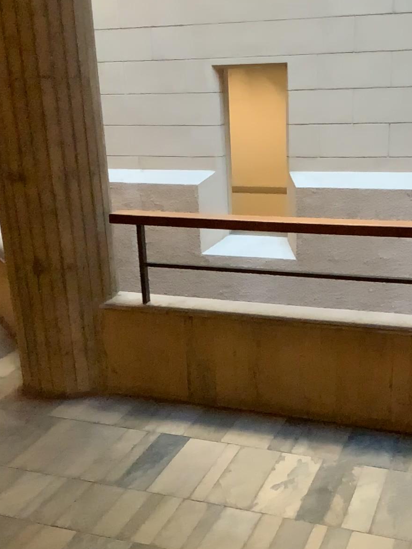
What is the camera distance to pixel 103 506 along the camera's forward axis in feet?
9.16

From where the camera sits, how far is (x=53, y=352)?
12.2 feet

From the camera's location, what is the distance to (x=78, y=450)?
3219 mm

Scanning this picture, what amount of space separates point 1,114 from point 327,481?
2140mm

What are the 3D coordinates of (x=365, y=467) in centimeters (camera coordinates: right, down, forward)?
(65, 79, 297)

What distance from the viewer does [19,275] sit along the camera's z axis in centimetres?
355

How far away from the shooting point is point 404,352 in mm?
3175

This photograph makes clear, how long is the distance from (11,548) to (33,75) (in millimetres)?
1966

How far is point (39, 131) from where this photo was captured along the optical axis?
3.39 meters

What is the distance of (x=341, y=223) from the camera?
10.3 ft

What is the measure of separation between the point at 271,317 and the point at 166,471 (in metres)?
0.85

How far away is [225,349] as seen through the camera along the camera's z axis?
3507 mm

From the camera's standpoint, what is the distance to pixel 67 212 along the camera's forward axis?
3.54m

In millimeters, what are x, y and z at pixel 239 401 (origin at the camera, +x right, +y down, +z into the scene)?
(161, 605, 3508)

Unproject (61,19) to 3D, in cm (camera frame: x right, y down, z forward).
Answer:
(-63, -111, 335)

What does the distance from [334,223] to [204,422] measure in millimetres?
1100
